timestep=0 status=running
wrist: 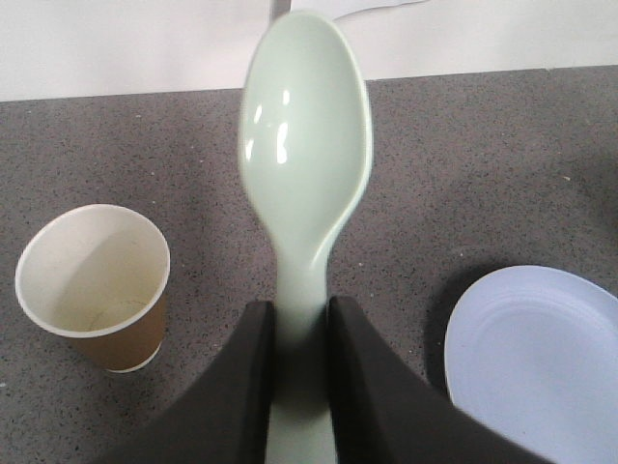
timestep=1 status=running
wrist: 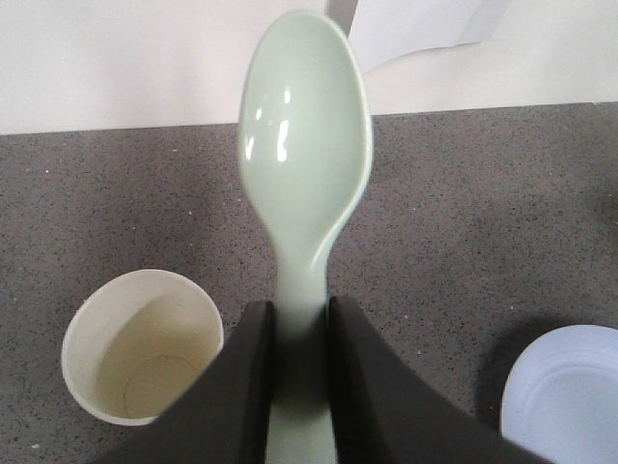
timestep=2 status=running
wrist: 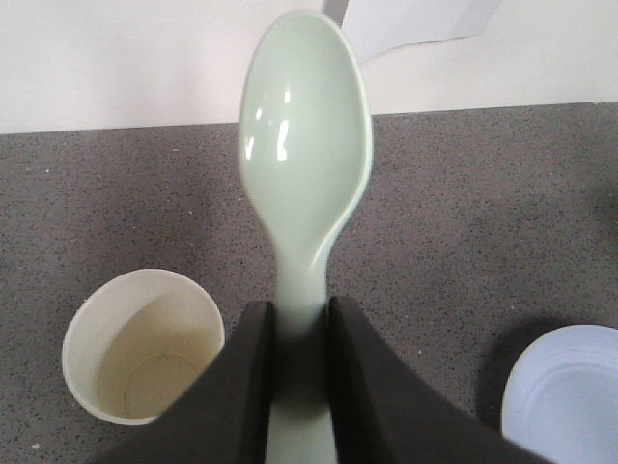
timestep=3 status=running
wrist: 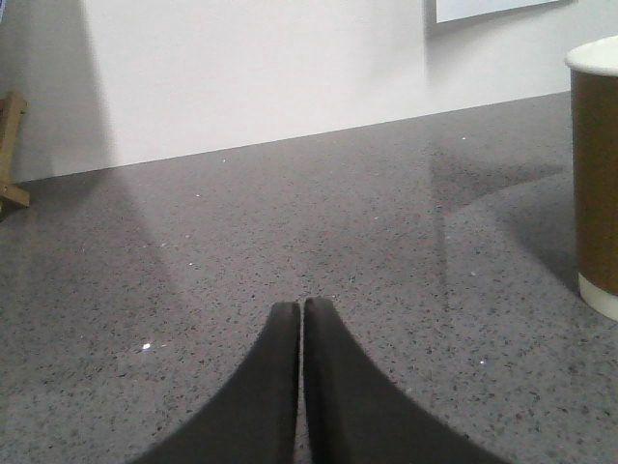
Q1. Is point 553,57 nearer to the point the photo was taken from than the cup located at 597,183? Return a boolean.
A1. False

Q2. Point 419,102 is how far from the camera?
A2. Approx. 63.3 cm

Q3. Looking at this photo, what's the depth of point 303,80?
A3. Approx. 61.9 cm

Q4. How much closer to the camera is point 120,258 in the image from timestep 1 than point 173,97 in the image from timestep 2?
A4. 6.6 cm

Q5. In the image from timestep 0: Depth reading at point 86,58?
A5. Approx. 49.5 cm

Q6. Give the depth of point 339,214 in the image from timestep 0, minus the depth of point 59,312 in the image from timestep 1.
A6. -27.8 cm

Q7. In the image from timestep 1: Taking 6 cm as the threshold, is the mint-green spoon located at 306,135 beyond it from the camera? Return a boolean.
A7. True

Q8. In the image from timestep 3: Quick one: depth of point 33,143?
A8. Approx. 64.3 cm

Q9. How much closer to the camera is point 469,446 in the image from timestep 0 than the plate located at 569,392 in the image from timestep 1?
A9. 35.2 cm

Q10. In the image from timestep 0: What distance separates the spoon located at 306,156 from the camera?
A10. Approx. 12.8 cm

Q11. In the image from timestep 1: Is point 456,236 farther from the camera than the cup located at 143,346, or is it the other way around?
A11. Point 456,236

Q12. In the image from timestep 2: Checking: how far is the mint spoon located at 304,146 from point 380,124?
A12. Approx. 47.1 cm

